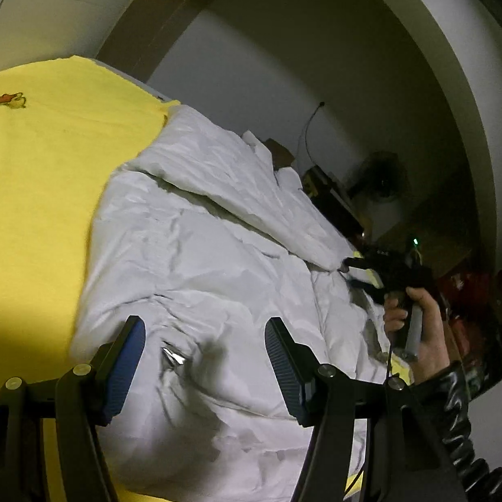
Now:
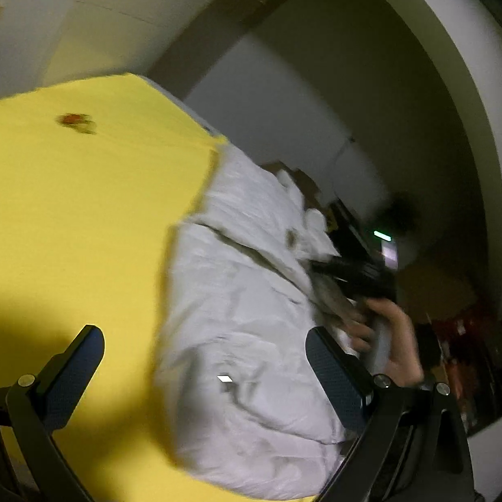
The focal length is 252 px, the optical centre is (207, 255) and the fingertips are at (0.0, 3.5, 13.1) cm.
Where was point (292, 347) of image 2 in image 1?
[268, 305]
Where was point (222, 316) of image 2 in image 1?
[160, 268]
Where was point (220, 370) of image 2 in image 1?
[156, 338]
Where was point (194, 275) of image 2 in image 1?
[122, 221]
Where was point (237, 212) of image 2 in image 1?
[184, 159]
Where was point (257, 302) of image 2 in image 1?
[211, 250]
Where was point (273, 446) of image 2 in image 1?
[259, 439]
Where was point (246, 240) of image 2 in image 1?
[194, 184]
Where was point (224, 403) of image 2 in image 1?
[170, 383]
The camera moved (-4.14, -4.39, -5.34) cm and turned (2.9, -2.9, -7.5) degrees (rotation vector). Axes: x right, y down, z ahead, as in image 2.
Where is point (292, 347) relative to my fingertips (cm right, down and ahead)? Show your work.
Match in image 1: (268, 305)
Lens distortion: too large to triangulate
Depth ≈ 27.8 cm
Right of the camera ≈ 10.4 cm
Down from the camera ≈ 11.1 cm
From the fingertips = (right, down, depth) - fingertips = (10.4, 11.1, 27.8) - (0.0, 3.5, 13.1) = (10.4, 7.6, 14.7) cm
Between the fingers? no
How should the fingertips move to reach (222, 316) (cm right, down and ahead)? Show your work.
Match in image 1: (160, 268)
Lens distortion: small
Without the rotation = (160, 268) rotated by (-2.9, 2.9, 7.5) degrees = (171, 275)
Parallax in x = 171 - 222 = -51 px
Pixels from centre = 171 - 207 = -36 px
Depth = (focal length * move right - pixels from centre * move ahead) / parallax = (252 * (-4.14) - (-36) * (-5.34)) / (-51) = (-1043.28 - 192.24) / (-51) = -1235.52 / (-51) = 24.2 cm
Right of the camera = (x - centre x) * depth / focal length = (222 - 207) * 24.2 / 252 = 1.4 cm
Down from the camera = (y - centre y) * depth / focal length = (316 - 255) * 24.2 / 252 = 5.9 cm
From the fingertips = (right, down, depth) - fingertips = (1.4, 5.9, 24.2) - (0.0, 3.5, 13.1) = (1.4, 2.4, 11.1) cm
Between the fingers? no
